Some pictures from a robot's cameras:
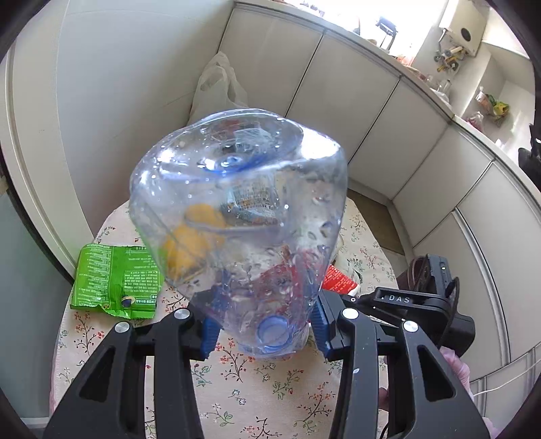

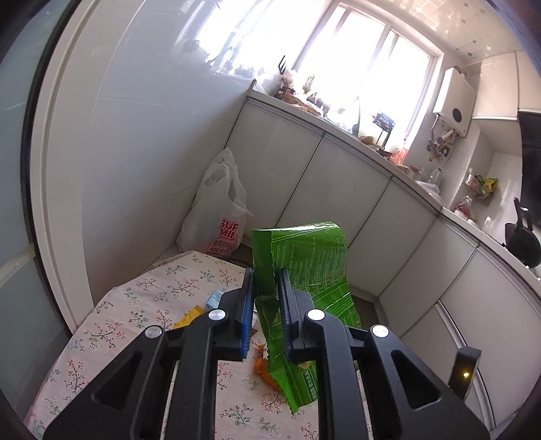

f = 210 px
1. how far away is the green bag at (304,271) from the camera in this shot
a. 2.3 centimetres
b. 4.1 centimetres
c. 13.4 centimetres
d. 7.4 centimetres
c
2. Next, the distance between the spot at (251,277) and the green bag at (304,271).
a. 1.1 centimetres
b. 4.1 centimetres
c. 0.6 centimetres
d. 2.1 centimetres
b
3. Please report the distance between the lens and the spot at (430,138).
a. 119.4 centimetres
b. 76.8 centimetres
a
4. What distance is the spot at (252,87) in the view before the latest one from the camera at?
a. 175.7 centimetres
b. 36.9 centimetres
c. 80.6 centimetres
c
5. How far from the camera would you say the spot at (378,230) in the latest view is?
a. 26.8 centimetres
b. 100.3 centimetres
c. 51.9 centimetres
b
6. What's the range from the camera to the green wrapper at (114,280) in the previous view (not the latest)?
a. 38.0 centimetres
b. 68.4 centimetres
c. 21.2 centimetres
c
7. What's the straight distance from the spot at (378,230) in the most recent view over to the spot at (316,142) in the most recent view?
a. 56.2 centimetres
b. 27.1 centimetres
a
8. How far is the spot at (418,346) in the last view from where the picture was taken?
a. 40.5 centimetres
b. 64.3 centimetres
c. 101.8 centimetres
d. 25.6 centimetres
b
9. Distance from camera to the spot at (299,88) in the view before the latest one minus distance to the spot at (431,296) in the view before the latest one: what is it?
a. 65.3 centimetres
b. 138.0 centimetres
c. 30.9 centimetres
a
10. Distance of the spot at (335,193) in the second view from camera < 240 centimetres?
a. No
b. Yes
b
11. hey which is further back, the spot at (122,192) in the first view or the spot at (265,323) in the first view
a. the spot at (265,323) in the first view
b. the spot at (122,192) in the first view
b
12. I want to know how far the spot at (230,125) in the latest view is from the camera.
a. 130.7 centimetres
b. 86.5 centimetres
b
